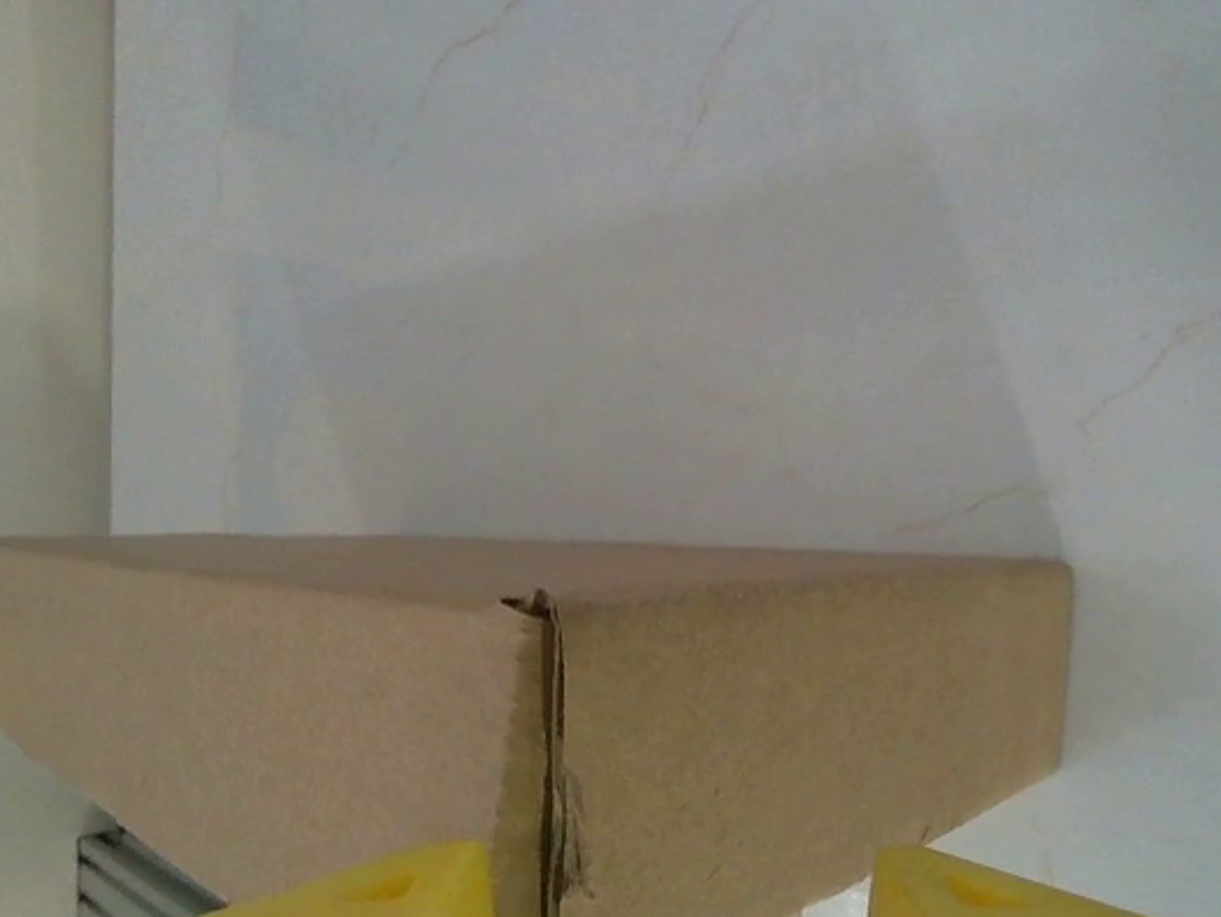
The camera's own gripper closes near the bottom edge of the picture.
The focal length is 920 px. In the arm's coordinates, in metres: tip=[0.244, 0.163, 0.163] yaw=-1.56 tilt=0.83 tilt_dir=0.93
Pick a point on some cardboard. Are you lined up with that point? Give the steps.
Cardboard: pixel (790, 697)
Spot straight below the gripper: (1114, 707)
Offset right in the picture ≈ -0.013 m
Offset up in the picture ≈ 0.013 m
Picture right, in the arm's axes = (cos(yaw), sin(yaw)) = (cos(-1.56), sin(-1.56)) = (0.011, -1.000)
Picture up, in the arm's axes = (-sin(yaw), cos(yaw)) = (1.000, 0.011)
Move = offset right × picture right + offset up × picture up = -0.013 × (0.011, -1.000) + 0.013 × (1.000, 0.011) = (0.013, 0.013) m
Goal = tip + move = (0.244, 0.163) + (0.013, 0.013) = (0.257, 0.176) m
Distance to move = √(0.013² + 0.013²) = 0.018 m
Lined up (within 0.02 m)? 0.018 < 0.02, so yes
